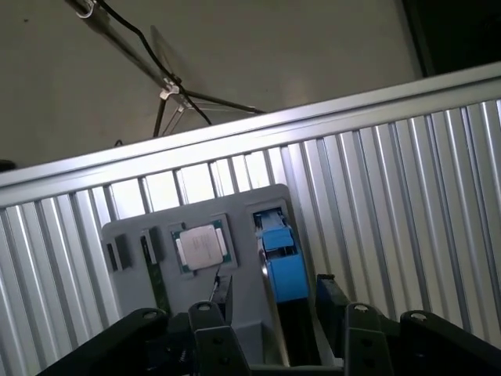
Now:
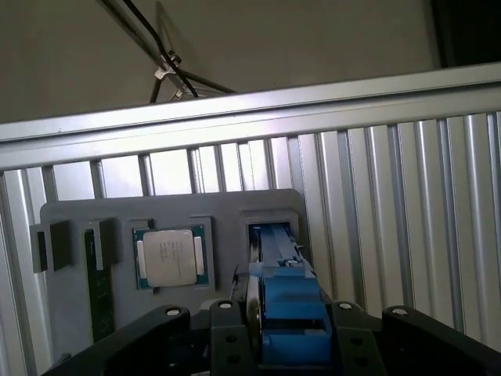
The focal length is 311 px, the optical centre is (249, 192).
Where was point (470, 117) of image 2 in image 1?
[414, 119]
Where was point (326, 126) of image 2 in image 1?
[307, 136]
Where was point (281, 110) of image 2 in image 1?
[272, 128]
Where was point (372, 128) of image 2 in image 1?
[341, 135]
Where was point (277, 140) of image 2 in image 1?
[273, 150]
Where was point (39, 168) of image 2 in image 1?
[101, 187]
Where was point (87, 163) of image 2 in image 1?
[135, 180]
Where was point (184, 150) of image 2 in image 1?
[205, 164]
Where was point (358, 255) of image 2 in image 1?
[341, 230]
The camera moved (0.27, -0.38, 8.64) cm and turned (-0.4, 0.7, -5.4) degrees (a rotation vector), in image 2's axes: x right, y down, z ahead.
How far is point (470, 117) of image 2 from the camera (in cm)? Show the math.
Same point in image 1: (414, 119)
Lens distortion: small
With the camera's turn undone = (414, 119) rotated by (0.4, -0.7, 5.4) degrees = (416, 133)
Disparity in x = 416 - 470 = -54 px
Pixels from centre = 416 - 249 = 167 px
Depth = (focal length * move right - pixels from centre * move ahead) / disparity = (311 * 0.27 - 167 * 8.64) / (-54) = (83.97 - 1442.88) / (-54) = -1358.91 / (-54) = 25.2 cm
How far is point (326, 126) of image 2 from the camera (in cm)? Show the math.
Same point in image 1: (307, 136)
Lens distortion: small
With the camera's turn undone = (307, 136) rotated by (0.4, -0.7, 5.4) degrees = (308, 139)
Disparity in x = 308 - 326 = -18 px
Pixels from centre = 308 - 249 = 59 px
Depth = (focal length * move right - pixels from centre * move ahead) / disparity = (311 * 0.27 - 59 * 8.64) / (-18) = (83.97 - 509.76) / (-18) = -425.79 / (-18) = 23.7 cm
